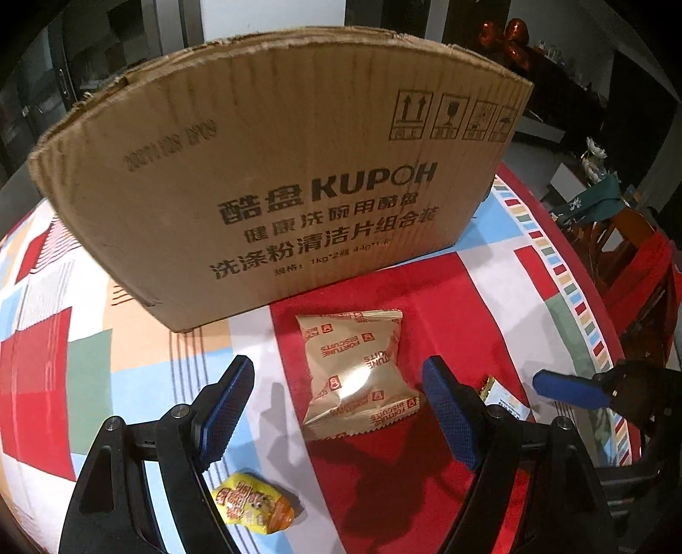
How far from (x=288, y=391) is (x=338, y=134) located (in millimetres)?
138

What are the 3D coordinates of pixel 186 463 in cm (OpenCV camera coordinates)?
(-4.1, 4.7, 5.0)

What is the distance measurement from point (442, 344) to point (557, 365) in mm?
120

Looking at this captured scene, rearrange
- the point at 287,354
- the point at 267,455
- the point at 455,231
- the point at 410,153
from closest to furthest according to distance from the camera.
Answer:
the point at 410,153 → the point at 267,455 → the point at 287,354 → the point at 455,231

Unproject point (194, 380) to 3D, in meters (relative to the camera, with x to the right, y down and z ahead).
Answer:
(-0.094, 0.059, 0.147)

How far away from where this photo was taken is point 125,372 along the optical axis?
0.466ft

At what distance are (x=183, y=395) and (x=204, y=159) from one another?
0.475 ft

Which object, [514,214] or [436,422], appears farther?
[514,214]

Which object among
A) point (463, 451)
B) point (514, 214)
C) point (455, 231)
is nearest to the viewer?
point (463, 451)

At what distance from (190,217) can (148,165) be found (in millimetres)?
30

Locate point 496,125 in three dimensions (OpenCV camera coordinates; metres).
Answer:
(0.083, -0.086, 0.098)

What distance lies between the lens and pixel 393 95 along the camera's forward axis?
74 millimetres

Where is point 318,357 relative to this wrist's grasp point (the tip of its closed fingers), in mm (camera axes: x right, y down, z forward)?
(-10, 0, 3)

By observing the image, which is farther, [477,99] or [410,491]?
[410,491]

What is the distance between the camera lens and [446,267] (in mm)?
199

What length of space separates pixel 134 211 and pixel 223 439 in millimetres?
89

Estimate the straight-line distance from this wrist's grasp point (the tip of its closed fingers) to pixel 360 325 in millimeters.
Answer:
24

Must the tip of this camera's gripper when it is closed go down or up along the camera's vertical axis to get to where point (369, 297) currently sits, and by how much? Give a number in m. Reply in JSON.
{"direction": "up", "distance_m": 0.029}

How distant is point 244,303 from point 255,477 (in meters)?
0.11

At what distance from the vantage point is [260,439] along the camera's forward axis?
0.436 ft

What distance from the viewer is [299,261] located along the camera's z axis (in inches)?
5.61

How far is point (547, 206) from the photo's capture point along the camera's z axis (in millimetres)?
1435

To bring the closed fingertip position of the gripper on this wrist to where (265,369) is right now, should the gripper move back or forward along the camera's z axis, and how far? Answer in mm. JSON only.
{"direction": "forward", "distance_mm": 24}

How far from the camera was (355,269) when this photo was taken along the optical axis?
179mm

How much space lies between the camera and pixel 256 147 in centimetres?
7.6

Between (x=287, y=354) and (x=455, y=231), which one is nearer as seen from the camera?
(x=287, y=354)

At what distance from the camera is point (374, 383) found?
0.387 feet
